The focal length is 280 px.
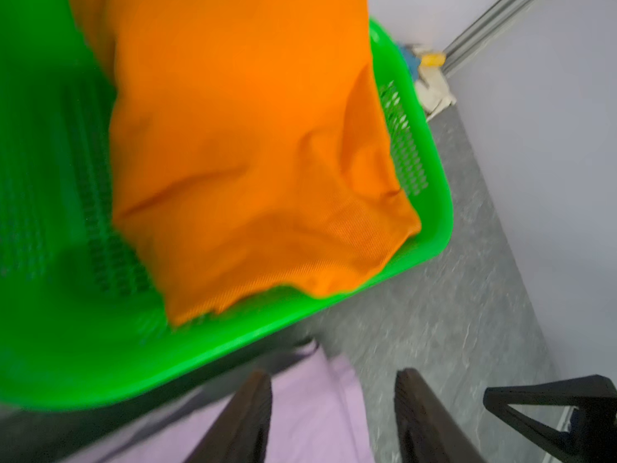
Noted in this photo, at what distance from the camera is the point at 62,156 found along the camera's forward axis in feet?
0.73

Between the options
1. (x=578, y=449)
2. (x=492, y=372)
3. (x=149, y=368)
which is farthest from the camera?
(x=492, y=372)

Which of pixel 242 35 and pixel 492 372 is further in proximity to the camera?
pixel 492 372

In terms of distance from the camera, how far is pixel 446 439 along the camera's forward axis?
0.197 feet

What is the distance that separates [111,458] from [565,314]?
71.3cm

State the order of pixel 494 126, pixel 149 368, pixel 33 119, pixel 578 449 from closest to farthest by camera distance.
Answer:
1. pixel 149 368
2. pixel 578 449
3. pixel 33 119
4. pixel 494 126

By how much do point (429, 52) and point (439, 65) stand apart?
0.03m

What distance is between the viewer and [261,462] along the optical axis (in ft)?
0.31

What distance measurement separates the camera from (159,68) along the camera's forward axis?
0.609ft

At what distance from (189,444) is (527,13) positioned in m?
0.75

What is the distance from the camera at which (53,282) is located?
188 mm

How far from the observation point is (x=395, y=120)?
0.33 m

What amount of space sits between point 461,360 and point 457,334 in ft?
0.11

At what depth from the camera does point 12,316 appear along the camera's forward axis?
0.14 m

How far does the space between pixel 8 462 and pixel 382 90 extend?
42.2 centimetres

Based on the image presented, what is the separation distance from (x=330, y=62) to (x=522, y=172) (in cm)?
49.1

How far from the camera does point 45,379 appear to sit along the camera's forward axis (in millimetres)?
124

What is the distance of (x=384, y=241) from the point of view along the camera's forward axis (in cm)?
22.6

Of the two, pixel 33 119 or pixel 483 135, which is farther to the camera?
pixel 483 135

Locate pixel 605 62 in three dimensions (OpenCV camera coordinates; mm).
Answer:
(481, -255, 411)

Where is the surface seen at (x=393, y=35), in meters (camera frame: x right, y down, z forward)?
(0.161, -0.343, 0.504)

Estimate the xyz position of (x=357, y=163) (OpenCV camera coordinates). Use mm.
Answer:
(51, -65, 279)
